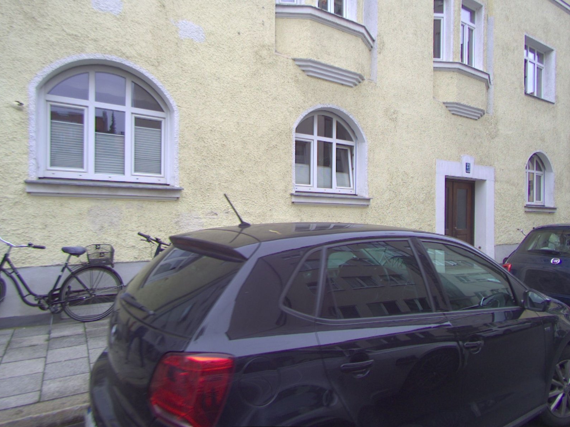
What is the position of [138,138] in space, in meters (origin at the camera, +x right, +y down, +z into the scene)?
(-2.18, -1.06, 5.12)

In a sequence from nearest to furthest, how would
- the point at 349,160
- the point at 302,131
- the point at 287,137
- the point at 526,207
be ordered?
the point at 287,137
the point at 302,131
the point at 349,160
the point at 526,207

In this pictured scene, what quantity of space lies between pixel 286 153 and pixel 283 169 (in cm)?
28

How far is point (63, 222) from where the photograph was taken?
14.3ft

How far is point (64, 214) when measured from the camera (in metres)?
4.36

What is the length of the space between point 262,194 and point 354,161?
240 cm

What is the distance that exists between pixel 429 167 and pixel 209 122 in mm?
5408

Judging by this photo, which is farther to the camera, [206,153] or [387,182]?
[387,182]

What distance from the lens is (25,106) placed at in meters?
4.13

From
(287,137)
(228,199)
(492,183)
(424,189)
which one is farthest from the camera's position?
(492,183)

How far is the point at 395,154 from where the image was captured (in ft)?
25.2

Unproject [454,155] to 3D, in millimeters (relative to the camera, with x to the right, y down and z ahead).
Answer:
(4176, -1375, 8827)

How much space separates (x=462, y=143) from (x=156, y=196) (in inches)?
302

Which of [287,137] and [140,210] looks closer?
[140,210]

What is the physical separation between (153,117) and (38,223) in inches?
82.6

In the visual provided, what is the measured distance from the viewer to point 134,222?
4.83 metres

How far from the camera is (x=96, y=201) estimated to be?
180 inches

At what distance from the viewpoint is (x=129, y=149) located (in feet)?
16.4

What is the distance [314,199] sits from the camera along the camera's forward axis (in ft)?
21.1

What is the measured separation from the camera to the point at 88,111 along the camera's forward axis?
470cm

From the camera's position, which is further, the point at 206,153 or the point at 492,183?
the point at 492,183

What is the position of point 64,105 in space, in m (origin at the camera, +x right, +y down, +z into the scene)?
(-2.92, -1.37, 4.54)

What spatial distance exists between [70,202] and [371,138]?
5.54 m
